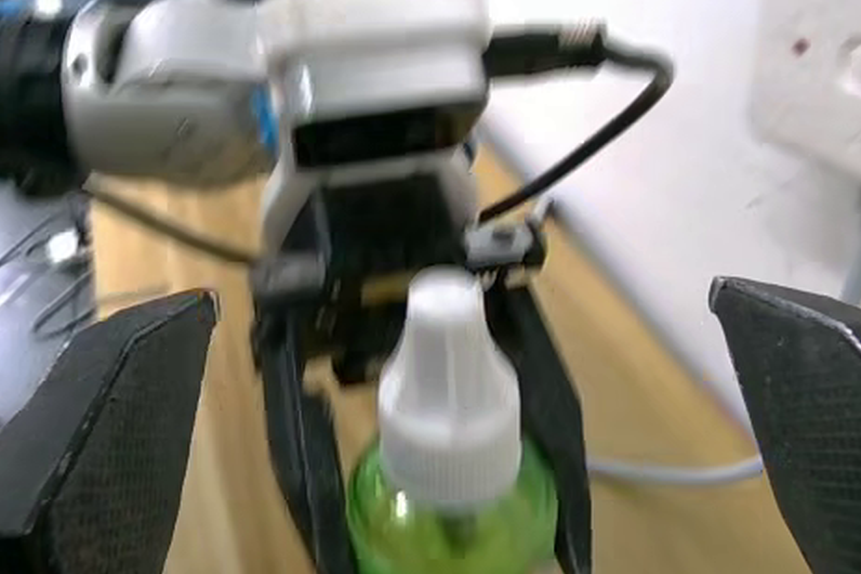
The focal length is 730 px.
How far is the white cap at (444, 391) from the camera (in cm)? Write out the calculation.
Physical size ≈ 2.5 cm
Edge pixels: (378, 391), (517, 391)
Size in pixels = 517 - 378 = 139 px
Distance from the camera = focal length · physical size / size in pixels = 730 · 2.5 / 139 = 13.1 cm
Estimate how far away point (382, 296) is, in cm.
18.5
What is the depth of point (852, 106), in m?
0.207
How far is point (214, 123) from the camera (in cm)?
24.3
